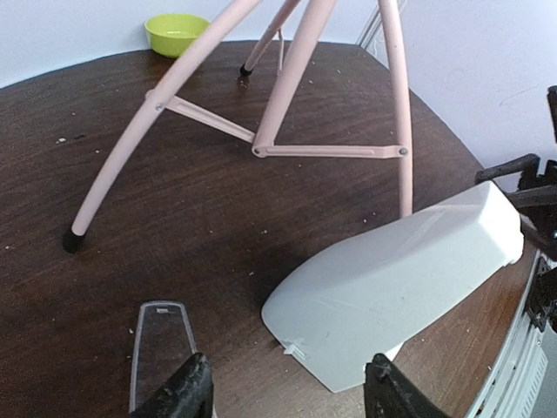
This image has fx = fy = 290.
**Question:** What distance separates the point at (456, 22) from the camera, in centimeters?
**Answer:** 53.5 cm

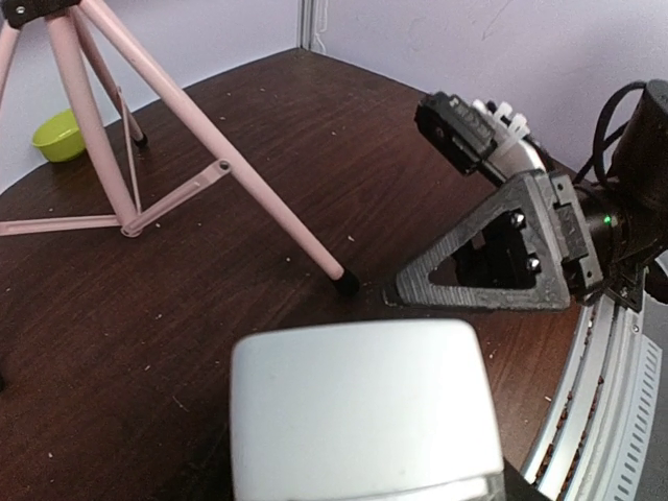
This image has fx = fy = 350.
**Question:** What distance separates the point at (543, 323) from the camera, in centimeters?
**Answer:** 30.8 cm

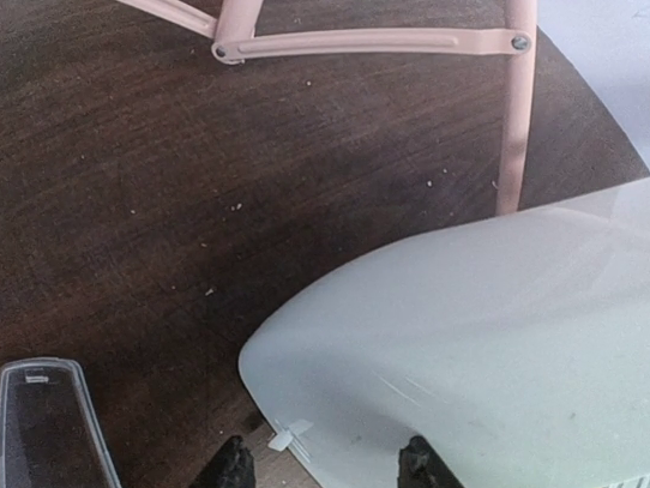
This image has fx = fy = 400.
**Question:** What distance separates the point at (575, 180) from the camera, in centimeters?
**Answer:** 35.0 cm

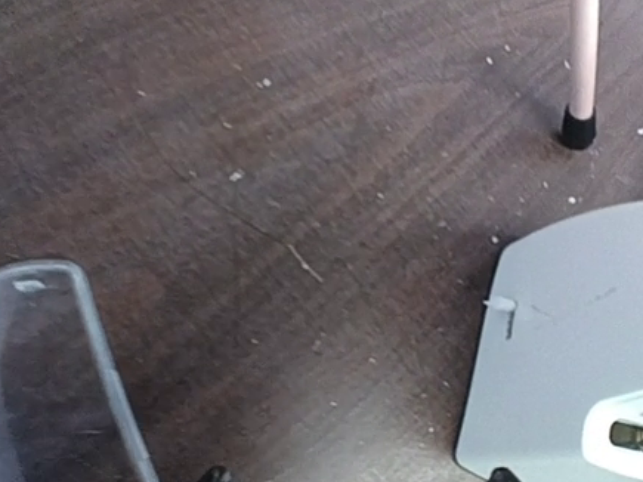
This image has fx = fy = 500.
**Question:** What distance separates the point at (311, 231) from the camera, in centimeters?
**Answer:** 19.5 cm

